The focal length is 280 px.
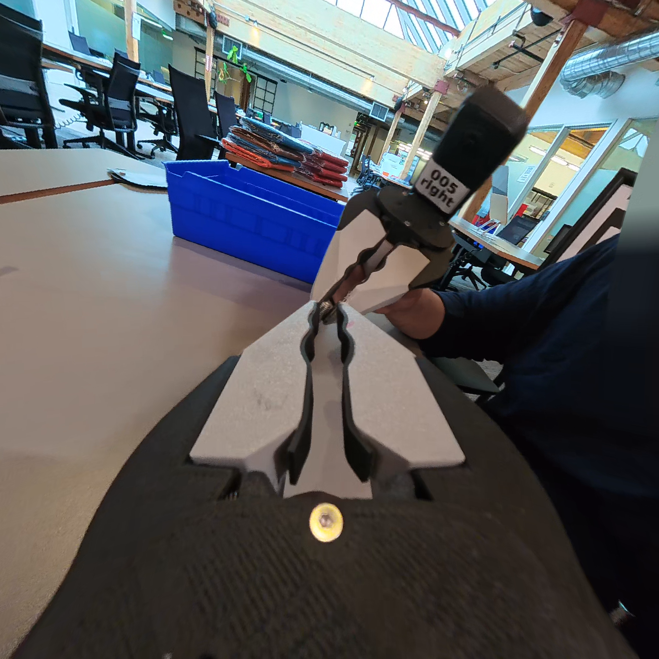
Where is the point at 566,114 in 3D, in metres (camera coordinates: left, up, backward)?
(-3.472, 3.145, -4.050)

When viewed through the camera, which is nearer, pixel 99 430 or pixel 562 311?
pixel 99 430

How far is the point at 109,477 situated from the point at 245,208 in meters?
0.35

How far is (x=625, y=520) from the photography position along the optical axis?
219 millimetres

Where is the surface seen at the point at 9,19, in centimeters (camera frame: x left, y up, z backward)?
(197.3, 190.8, -170.3)

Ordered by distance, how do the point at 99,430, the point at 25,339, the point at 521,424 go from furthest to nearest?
the point at 521,424 > the point at 25,339 > the point at 99,430

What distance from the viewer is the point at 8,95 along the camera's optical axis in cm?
189.3

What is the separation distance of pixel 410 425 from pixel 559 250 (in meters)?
0.90

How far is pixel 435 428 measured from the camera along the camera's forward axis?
7.1cm

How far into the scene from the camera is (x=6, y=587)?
0.387 feet

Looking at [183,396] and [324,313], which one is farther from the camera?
[183,396]

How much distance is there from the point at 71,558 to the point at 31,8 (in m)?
8.03

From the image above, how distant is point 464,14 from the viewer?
4914 millimetres

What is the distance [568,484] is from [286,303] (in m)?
0.36

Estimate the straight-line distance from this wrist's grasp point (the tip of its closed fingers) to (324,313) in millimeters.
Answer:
8

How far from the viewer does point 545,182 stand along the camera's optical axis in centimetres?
465.5

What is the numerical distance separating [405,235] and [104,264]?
0.34m

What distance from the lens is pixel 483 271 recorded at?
2.62 meters

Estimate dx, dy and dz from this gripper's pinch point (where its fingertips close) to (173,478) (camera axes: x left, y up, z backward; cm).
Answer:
(3.3, -4.7, 9.2)

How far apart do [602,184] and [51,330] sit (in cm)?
554.0

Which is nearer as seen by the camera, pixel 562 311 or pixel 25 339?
pixel 25 339

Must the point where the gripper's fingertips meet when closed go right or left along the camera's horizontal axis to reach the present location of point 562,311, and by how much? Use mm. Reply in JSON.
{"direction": "right", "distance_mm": 284}

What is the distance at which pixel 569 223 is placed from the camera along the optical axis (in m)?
3.87

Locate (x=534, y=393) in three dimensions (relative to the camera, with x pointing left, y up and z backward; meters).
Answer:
(-0.233, -0.073, -0.315)

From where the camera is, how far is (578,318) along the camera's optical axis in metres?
0.31

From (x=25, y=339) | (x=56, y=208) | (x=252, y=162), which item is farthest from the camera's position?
(x=252, y=162)

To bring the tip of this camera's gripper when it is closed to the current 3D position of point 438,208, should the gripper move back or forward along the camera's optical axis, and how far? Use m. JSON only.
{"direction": "forward", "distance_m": 0.085}
